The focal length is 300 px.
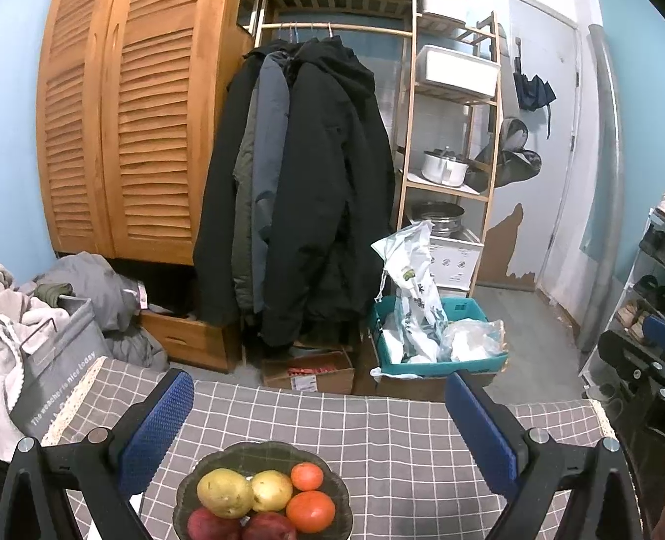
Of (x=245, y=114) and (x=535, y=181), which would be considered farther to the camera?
(x=535, y=181)

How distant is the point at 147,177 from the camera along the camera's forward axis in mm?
689

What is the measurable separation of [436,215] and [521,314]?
1075mm

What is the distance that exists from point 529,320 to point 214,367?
1.68 meters

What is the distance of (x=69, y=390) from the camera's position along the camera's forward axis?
39.2 centimetres

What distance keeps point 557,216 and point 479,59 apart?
4.859 ft

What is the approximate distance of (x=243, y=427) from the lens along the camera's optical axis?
1.475 feet

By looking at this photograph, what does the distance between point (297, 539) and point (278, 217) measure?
0.60 metres

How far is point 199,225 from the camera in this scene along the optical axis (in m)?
0.74

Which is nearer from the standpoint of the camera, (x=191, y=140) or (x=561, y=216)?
(x=191, y=140)

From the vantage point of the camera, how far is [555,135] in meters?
1.36

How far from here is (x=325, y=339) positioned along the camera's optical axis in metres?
1.04

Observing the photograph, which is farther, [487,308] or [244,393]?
[487,308]

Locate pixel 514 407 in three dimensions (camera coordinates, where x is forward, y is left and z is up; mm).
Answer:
(496, -383, -278)

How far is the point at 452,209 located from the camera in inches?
39.55

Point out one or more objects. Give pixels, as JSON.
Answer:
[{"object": "grey basket", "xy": [59, 394]}]

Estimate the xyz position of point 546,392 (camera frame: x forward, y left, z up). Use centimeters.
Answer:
(99.9, -95.2, -52.1)

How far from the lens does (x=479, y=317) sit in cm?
84.3
